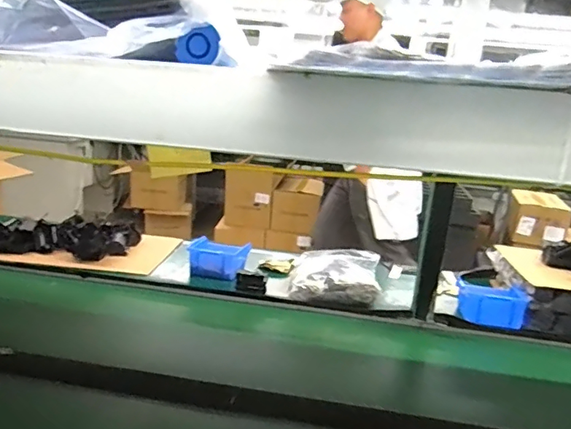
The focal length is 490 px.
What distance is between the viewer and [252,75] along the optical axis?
28.4 centimetres

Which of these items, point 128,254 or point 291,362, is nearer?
point 291,362

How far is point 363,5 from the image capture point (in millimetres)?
2152

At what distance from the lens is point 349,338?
1025mm

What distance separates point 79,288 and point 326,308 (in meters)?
0.54

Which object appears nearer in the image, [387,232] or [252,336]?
[252,336]

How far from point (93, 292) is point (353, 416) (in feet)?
2.05

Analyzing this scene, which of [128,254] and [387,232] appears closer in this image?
[128,254]

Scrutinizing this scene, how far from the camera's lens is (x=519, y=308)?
1.01 m

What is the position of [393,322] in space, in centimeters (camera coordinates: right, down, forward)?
(22.9, 22.9, 102.5)

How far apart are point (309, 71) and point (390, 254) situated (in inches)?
77.75

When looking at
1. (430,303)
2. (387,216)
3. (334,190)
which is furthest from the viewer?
(334,190)

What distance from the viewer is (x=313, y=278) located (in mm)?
1074

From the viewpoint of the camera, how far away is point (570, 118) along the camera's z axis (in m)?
0.26

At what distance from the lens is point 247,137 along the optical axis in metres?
0.29

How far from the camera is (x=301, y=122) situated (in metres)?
0.29

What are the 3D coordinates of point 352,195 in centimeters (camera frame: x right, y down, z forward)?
(32.3, -9.0, 233.3)

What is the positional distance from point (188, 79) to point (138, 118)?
1.61 inches

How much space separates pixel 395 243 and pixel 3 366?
1742 millimetres

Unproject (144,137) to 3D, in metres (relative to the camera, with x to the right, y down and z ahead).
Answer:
(-0.089, -0.048, 0.309)

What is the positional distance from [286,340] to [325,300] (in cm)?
11.8

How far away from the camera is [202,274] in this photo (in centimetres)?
116.3

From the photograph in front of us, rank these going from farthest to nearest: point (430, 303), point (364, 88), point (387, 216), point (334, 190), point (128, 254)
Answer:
point (334, 190) > point (387, 216) > point (128, 254) > point (430, 303) > point (364, 88)
